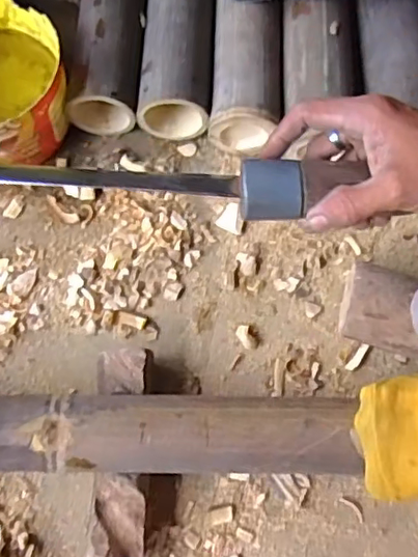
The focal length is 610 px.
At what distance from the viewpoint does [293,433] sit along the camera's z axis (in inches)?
18.64

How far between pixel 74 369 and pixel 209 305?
0.446 feet

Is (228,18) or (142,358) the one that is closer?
(142,358)

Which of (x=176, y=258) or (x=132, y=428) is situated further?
(x=176, y=258)

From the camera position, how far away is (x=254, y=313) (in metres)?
0.57

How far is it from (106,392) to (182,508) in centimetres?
11.4

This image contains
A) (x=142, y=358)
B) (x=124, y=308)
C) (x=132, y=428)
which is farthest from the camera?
(x=124, y=308)

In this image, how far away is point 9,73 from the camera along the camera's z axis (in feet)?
2.04

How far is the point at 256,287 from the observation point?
1.907 ft

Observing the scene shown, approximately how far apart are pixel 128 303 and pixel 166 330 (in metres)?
0.04

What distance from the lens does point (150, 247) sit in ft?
1.92

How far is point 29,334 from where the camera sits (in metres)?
0.56

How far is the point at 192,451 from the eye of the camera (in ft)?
1.52

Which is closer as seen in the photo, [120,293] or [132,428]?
[132,428]

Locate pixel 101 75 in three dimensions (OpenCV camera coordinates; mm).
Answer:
(-104, -196, 567)

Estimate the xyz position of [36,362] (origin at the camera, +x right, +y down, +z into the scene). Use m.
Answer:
(-0.155, 0.074, 0.552)

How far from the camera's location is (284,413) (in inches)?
18.94

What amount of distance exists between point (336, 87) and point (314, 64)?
3.4 centimetres

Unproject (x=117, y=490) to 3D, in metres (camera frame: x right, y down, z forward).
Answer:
(-0.072, 0.163, 0.490)

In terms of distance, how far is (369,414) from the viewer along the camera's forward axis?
1.548 ft

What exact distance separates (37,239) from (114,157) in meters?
0.12

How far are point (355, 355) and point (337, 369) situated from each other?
0.02 m

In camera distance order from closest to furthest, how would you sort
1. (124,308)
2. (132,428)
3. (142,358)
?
(132,428)
(142,358)
(124,308)
